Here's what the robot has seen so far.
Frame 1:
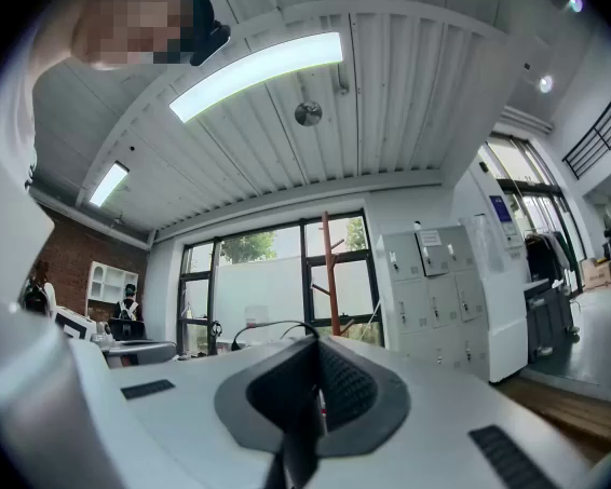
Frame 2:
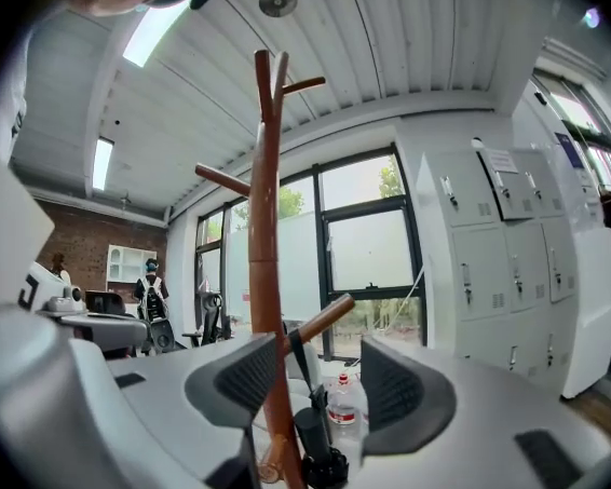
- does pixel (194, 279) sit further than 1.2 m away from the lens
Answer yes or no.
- Yes
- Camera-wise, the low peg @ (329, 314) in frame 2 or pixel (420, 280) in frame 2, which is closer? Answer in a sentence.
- Depth-wise, of the low peg @ (329, 314) in frame 2 and pixel (420, 280) in frame 2, the nearer is the low peg @ (329, 314) in frame 2.
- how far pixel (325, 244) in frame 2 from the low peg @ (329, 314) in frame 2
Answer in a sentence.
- Measured point to point, pixel (325, 244) in frame 2 and the low peg @ (329, 314) in frame 2 are 1.54 m apart.
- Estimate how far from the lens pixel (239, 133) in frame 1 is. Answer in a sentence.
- Looking through the camera, pixel (239, 133) in frame 1 is about 1.50 m away.
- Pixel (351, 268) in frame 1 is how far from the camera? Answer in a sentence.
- The estimated depth of pixel (351, 268) in frame 1 from the camera is 2.11 m.
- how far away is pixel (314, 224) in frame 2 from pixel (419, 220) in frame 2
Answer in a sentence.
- The vector from pixel (419, 220) in frame 2 to pixel (314, 224) in frame 2 has a length of 1.06 m.
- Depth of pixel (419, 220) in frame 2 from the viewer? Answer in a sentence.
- Relative to the camera, pixel (419, 220) in frame 2 sits at a depth of 1.17 m.
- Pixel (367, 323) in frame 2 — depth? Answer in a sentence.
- The estimated depth of pixel (367, 323) in frame 2 from the camera is 1.39 m.
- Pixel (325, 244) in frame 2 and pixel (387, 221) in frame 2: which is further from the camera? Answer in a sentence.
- Of the pair pixel (325, 244) in frame 2 and pixel (387, 221) in frame 2, the one farther out is pixel (325, 244) in frame 2.
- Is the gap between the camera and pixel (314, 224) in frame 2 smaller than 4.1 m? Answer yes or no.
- Yes
